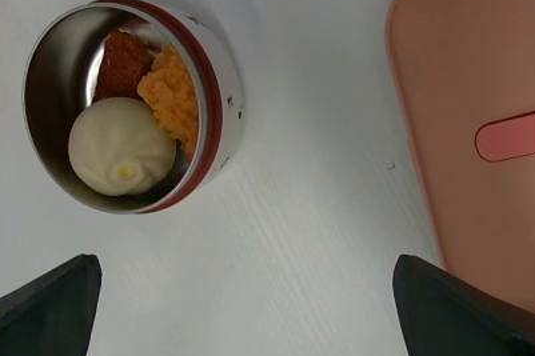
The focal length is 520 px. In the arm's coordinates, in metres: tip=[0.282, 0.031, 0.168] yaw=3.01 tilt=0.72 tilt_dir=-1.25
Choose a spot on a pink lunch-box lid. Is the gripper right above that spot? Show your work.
Pink lunch-box lid: pixel (486, 34)
Spot straight below the gripper: (348, 171)
Gap right in the picture: about 0.064 m
Gap up in the picture: about 0.071 m
Picture right, in the arm's axes = (cos(yaw), sin(yaw)) = (cos(3.01), sin(3.01)) = (-0.991, 0.131)
Picture up, in the arm's axes = (-sin(yaw), cos(yaw)) = (-0.131, -0.991)
Move = gap right * picture right + gap up * picture up = 0.064 * (-0.991, 0.131) + 0.071 * (-0.131, -0.991) = (-0.073, -0.062) m
Goal = tip + move = (0.282, 0.031) + (-0.073, -0.062) = (0.209, -0.031) m
Length of the move = sqrt((-0.073)^2 + (-0.062)^2) = 0.096 m
Lined up (within 0.02 m)? 0.096 >= 0.02, so no
